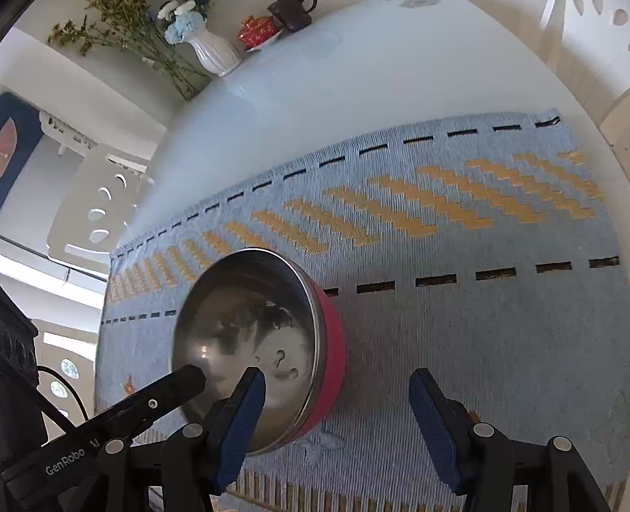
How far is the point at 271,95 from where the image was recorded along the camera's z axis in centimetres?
39.0

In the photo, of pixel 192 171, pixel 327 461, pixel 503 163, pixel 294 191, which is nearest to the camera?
pixel 327 461

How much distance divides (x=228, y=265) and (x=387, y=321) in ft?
0.35

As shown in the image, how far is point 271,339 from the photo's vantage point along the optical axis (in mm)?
189

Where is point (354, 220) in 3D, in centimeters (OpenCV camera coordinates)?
(2.9, -2.7, 21.4)

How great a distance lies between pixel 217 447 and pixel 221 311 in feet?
0.42

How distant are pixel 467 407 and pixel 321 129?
28.1 centimetres

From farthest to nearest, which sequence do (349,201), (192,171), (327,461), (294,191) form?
(192,171) → (294,191) → (349,201) → (327,461)

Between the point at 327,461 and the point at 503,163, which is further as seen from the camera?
the point at 503,163

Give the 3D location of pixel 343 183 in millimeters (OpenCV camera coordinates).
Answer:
(23, -61, 235)

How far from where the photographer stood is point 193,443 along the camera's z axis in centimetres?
6.2

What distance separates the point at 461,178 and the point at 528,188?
0.05 m

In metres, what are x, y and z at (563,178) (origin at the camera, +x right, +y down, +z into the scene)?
(0.173, -0.065, 0.140)

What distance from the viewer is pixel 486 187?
0.17m

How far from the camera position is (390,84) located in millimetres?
268

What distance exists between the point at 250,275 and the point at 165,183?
40.0cm

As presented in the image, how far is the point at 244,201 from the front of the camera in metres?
0.30

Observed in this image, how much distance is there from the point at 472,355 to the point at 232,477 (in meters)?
0.14

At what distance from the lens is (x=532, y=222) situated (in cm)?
14.4

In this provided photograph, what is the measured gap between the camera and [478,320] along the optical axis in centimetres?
14.2

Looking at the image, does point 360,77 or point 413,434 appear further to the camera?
point 360,77

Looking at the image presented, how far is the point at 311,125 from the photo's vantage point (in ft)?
0.98

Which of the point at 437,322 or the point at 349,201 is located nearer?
the point at 437,322
